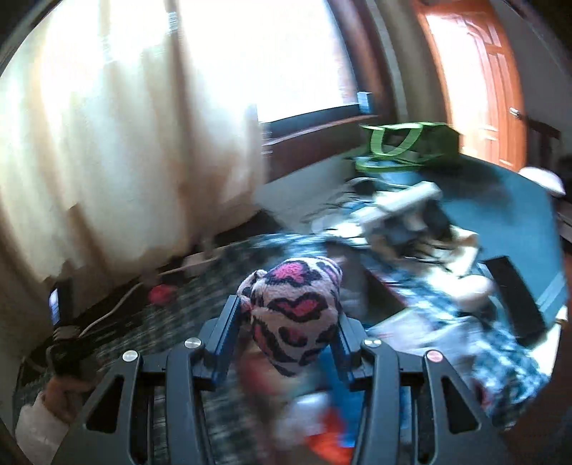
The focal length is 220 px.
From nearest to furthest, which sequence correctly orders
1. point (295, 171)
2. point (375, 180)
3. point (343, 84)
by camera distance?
point (375, 180), point (295, 171), point (343, 84)

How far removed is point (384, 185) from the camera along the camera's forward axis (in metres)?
0.531

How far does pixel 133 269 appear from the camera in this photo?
43.4 cm

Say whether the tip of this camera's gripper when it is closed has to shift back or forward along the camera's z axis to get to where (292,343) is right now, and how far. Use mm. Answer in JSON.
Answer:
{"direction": "back", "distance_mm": 40}

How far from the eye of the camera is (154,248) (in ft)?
1.422

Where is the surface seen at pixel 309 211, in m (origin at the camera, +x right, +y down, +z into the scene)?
(0.082, -0.097, 0.644)

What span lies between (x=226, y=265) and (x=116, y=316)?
0.308 meters

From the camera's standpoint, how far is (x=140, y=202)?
14.36 inches

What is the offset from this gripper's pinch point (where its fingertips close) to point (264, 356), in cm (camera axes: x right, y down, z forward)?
(-1.6, 5.9, 4.0)

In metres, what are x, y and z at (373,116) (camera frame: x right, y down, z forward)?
(0.394, -0.548, 0.771)

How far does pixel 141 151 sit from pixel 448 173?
2.674 feet

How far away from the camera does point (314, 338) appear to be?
0.088 meters

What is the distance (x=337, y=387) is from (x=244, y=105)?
510mm

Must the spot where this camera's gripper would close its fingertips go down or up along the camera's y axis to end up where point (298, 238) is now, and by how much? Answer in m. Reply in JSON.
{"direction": "up", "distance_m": 0.046}

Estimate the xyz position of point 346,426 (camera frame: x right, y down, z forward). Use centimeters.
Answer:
(4.5, 12.6, 10.8)

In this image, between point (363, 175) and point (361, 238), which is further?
point (363, 175)

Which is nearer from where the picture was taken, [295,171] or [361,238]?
[361,238]

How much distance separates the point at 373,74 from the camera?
2.249ft

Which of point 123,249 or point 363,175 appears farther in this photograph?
point 363,175

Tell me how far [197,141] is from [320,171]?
44.9 cm

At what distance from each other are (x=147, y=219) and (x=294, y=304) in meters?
0.413

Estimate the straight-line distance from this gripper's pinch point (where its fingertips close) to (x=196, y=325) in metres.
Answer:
0.249

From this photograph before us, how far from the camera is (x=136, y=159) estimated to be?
0.343 m

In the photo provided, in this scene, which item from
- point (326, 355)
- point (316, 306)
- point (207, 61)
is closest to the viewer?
point (316, 306)

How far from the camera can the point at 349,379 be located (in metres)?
0.063

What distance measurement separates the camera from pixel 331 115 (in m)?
0.776

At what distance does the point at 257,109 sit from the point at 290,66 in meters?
0.479
